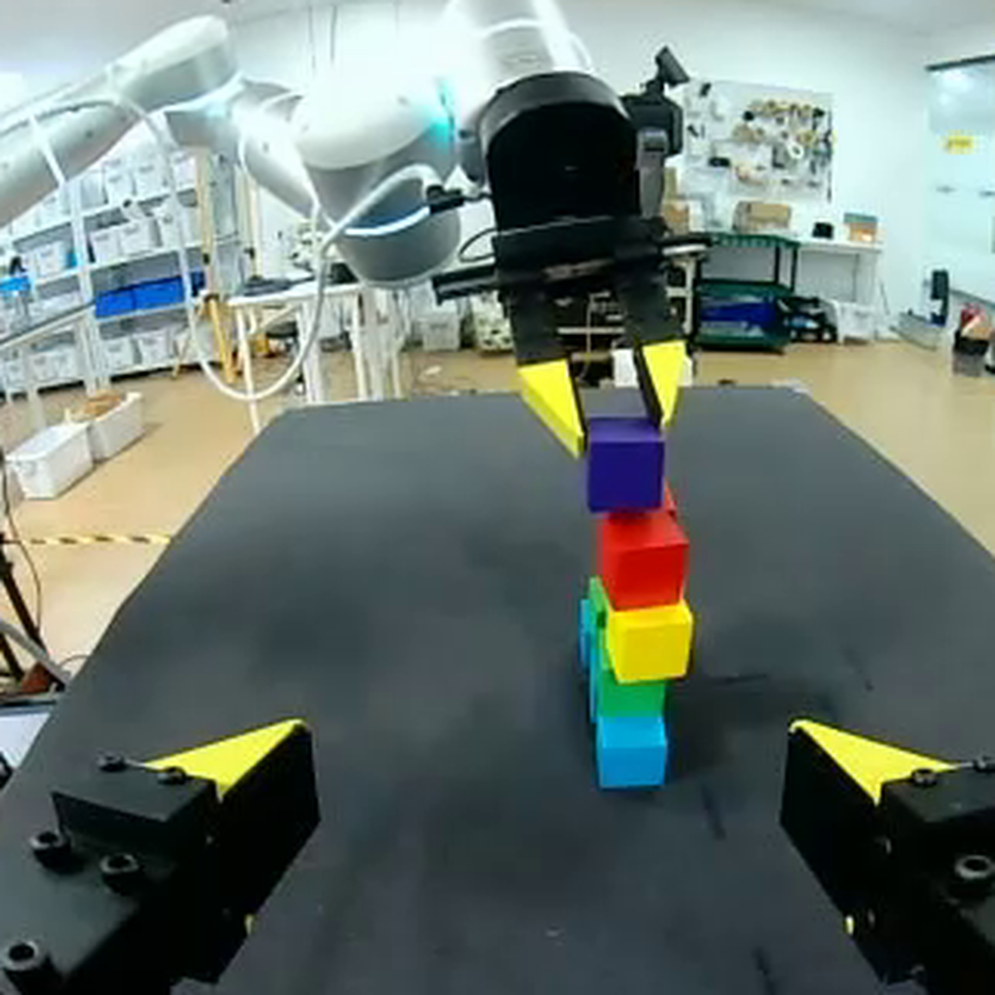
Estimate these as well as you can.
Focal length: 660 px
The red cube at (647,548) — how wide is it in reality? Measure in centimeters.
3 centimeters
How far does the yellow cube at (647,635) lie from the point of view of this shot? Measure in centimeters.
26 centimeters
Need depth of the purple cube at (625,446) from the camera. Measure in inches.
10 inches
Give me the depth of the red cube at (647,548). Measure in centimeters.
25 centimeters
